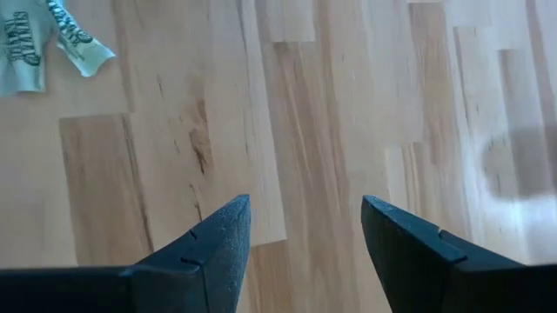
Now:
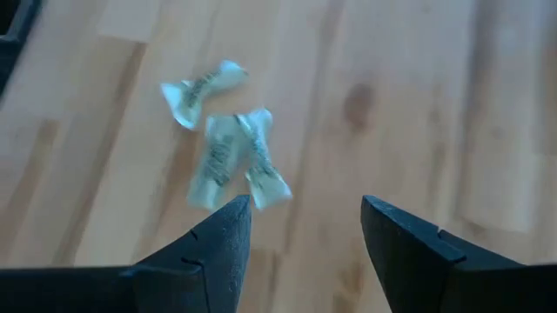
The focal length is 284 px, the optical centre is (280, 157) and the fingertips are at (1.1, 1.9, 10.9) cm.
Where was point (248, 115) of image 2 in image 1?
out of view
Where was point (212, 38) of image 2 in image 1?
out of view
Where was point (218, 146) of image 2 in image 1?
[13, 26]
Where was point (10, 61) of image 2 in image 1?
out of view
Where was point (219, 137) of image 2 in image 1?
[10, 16]
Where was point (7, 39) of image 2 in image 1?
out of view
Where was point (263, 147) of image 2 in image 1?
[67, 15]
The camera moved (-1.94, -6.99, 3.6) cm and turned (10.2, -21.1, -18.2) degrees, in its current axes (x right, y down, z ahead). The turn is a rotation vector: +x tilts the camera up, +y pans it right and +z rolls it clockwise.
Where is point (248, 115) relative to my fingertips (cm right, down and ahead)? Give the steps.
In image 1: out of view, so can't triangulate
Depth ≈ 17.6 cm
Right of the camera = (x − centre x) × depth / focal length = (248 − 280) × 17.6 / 284 = -2.0 cm
Down from the camera = (y − centre y) × depth / focal length = (115 − 157) × 17.6 / 284 = -2.6 cm
Offset = (right, down, depth) − fingertips = (-2.0, -2.6, 17.6) − (1.1, 1.9, 10.9) = (-3.1, -4.5, 6.7) cm
Would the fingertips close on that exact spot? no
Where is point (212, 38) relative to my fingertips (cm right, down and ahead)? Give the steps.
In image 1: out of view, so can't triangulate
Depth ≈ 20.3 cm
Right of the camera = (x − centre x) × depth / focal length = (212 − 280) × 20.3 / 284 = -4.9 cm
Down from the camera = (y − centre y) × depth / focal length = (38 − 157) × 20.3 / 284 = -8.5 cm
Offset = (right, down, depth) − fingertips = (-4.9, -8.5, 20.3) − (1.1, 1.9, 10.9) = (-6.0, -10.4, 9.4) cm
Would the fingertips close on that exact spot? no
